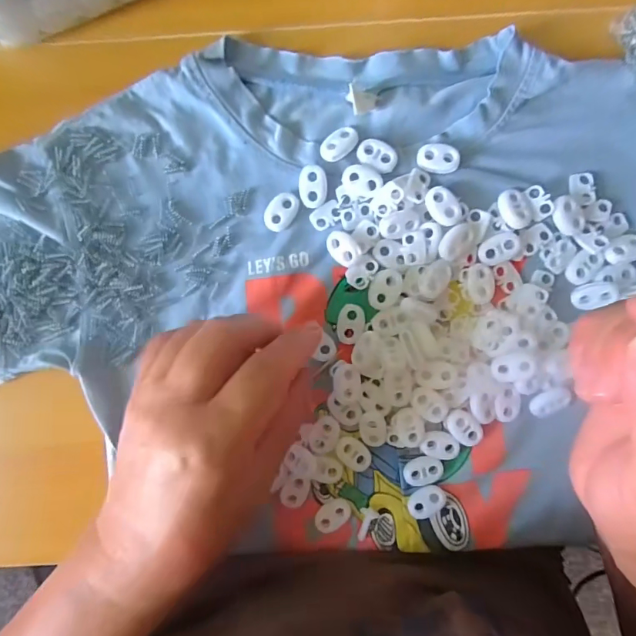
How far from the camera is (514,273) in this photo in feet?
0.793

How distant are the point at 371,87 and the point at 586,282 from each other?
0.519 feet

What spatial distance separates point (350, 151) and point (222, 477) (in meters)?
0.176

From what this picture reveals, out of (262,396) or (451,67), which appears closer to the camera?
(262,396)

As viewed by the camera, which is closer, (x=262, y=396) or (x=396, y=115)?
(x=262, y=396)

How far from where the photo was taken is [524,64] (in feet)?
0.743

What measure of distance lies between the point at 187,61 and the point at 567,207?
216 millimetres

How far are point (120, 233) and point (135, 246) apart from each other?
0.42 inches

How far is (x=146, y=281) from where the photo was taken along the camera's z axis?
0.802ft

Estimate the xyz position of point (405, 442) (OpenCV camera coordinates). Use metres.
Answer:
(0.049, 0.070, 0.243)

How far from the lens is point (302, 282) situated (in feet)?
0.801

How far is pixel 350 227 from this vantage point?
0.785ft

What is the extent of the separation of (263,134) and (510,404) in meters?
0.203

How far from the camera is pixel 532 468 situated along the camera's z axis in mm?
246

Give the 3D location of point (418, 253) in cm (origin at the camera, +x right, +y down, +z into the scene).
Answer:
(5.4, -3.5, 23.4)

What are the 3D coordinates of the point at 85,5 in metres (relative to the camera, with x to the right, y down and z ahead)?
(-0.120, -0.162, 0.224)

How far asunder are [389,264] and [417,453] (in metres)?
0.109

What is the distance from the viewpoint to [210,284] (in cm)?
24.6

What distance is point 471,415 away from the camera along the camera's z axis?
242mm

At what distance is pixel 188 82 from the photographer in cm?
23.0
